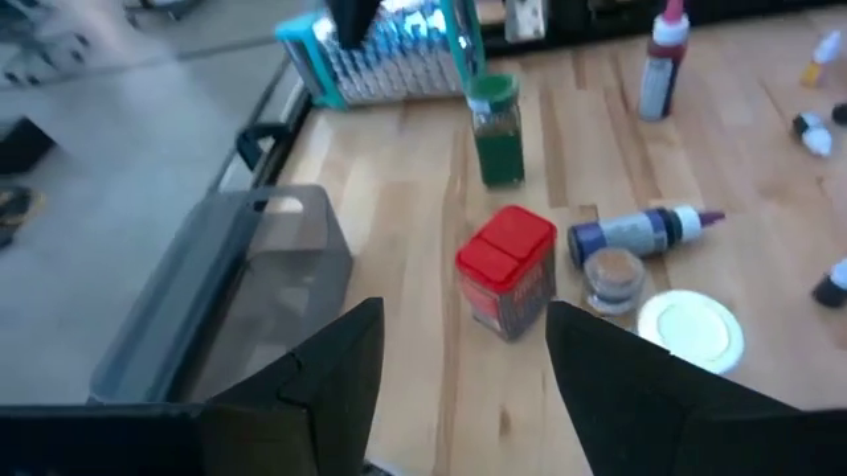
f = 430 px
Question: How far does the green-lidded jar @ [492, 87] extend at its longest?
Answer: 10.4 cm

Question: Please estimate how far the green-lidded jar @ [492, 87] lies from the grater @ [418, 57].
Answer: 16.2 cm

Question: How far should the jaws open to grab the green-lidded jar @ [492, 87]?
Answer: 4.0 cm

